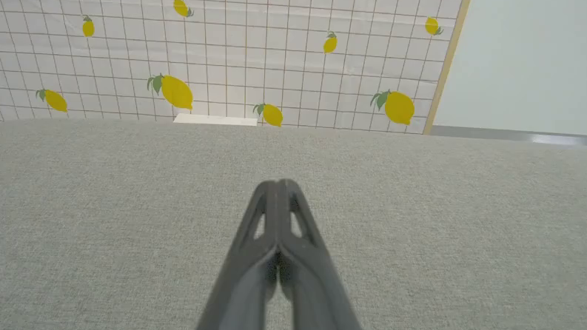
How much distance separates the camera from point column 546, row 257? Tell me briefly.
Roughly 0.295 metres.

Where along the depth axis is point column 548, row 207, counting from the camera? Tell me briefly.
It's about 0.354 metres away.

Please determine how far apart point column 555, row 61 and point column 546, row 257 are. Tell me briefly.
1.081 metres or so.

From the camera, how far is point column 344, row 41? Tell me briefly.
That's 0.897 metres.

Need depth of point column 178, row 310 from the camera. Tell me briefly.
It's roughly 0.226 metres from the lens.

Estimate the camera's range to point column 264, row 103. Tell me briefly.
Estimated at 0.978 metres.

